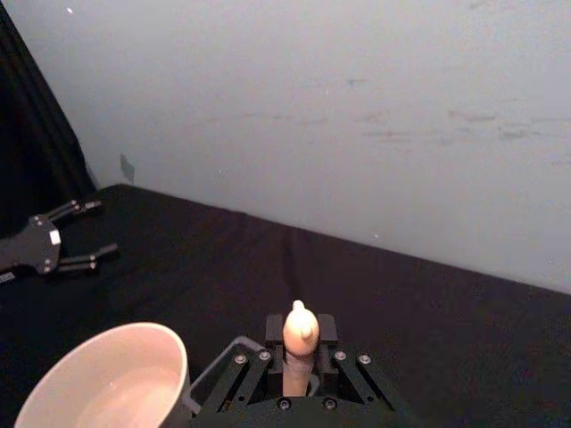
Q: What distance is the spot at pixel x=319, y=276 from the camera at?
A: It's about 44.2 cm away.
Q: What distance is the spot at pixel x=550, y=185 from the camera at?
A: It's about 32.3 cm away.
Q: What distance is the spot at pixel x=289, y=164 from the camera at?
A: It's about 50.5 cm away.
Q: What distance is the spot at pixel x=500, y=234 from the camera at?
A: It's about 37.3 cm away.
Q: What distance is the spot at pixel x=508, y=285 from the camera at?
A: It's about 37.5 cm away.
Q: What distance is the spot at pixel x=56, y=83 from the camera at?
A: It's about 81.4 cm away.
